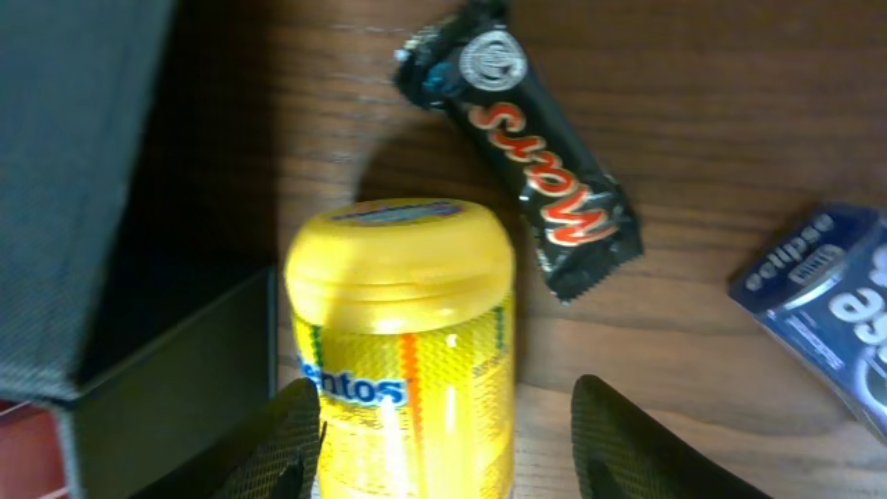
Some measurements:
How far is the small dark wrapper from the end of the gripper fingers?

~82 mm

